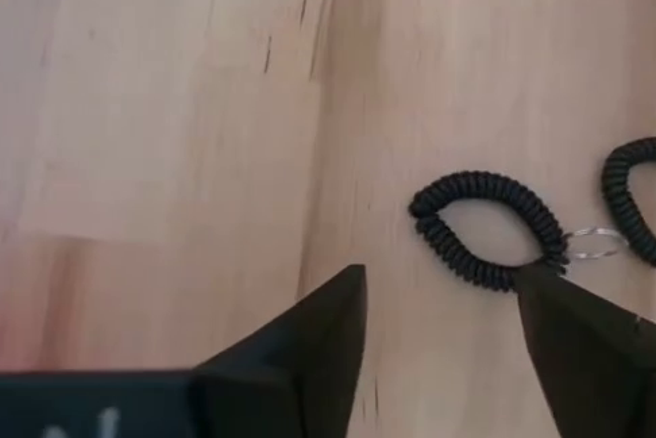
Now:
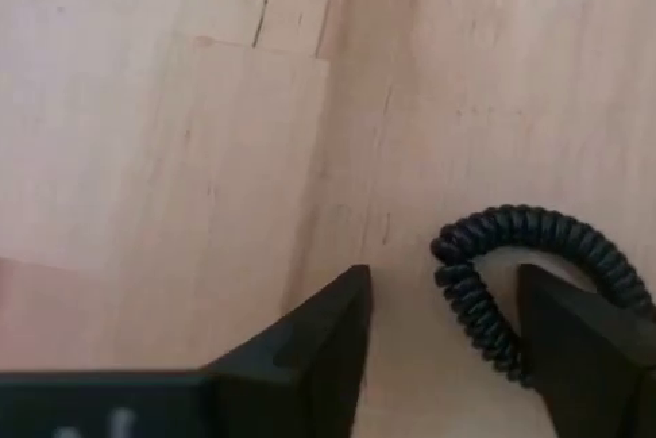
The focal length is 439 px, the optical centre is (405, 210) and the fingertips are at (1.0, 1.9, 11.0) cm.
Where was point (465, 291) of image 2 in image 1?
[436, 235]
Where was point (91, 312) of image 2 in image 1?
[157, 281]
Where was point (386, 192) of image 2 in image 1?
[368, 171]
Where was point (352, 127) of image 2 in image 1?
[341, 129]
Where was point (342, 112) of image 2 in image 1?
[332, 119]
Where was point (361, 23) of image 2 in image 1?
[340, 55]
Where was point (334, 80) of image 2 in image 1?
[325, 97]
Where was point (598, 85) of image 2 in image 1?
[506, 90]
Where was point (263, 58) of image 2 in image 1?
[272, 82]
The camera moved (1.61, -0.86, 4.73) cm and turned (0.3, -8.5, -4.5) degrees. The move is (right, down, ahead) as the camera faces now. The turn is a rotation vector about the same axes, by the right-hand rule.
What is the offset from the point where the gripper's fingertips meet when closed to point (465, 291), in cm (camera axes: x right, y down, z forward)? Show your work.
Match in image 1: (436, 235)
Lens distortion: small
Without the rotation = (436, 235) rotated by (-0.3, 8.5, 4.5) degrees = (500, 243)
Disparity in y = 243 − 291 = -48 px
Pixels from centre = 243 − 210 = 33 px
Depth = (focal length × move down − pixels from centre × move ahead) / disparity = (439 × (-0.86) − 33 × 4.73) / (-48) = (-377.54 − 156.09) / (-48) = -533.63 / (-48) = 11.1 cm
Right of the camera = (x − centre x) × depth / focal length = (465 − 405) × 11.1 / 439 = 1.5 cm
Down from the camera = (y − centre y) × depth / focal length = (291 − 210) × 11.1 / 439 = 2.0 cm
Offset = (right, down, depth) − fingertips = (1.5, 2.0, 11.1) − (1.0, 1.9, 11.0) = (0.5, 0.1, 0.1) cm
Between the fingers? yes
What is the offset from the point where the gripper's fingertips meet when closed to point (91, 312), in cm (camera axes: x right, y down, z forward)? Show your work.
Match in image 1: (157, 281)
Lens distortion: small
Without the rotation = (157, 281) rotated by (-0.3, 8.5, 4.5) degrees = (232, 263)
Disparity in x = 232 − 91 = 141 px
Pixels from centre = 232 − 405 = -173 px
Depth = (focal length × move right − pixels from centre × move ahead) / disparity = (439 × 1.61 − (-173) × 4.73) / 141 = (706.79 − (-818.29)) / 141 = 1525.08 / 141 = 10.8 cm
Right of the camera ≈ -7.9 cm
Down from the camera ≈ 2.5 cm
Offset = (right, down, depth) − fingertips = (-7.9, 2.5, 10.8) − (1.0, 1.9, 11.0) = (-8.9, 0.6, -0.2) cm
Between the fingers? no
